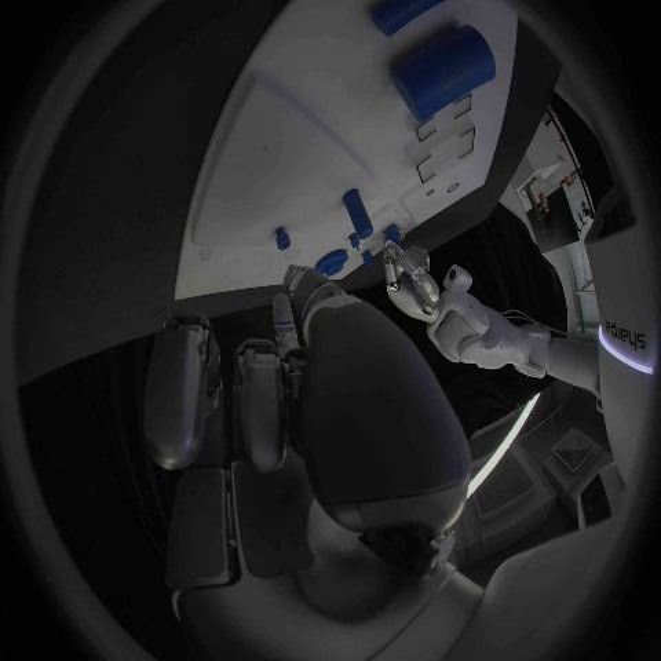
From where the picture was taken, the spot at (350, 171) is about 130 millimeters away.
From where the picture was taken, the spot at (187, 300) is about 214 millimeters away.
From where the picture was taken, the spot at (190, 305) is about 229 millimeters away.
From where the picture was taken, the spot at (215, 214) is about 106 millimeters away.
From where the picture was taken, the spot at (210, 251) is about 155 millimeters away.
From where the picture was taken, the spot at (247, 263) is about 214 millimeters away.
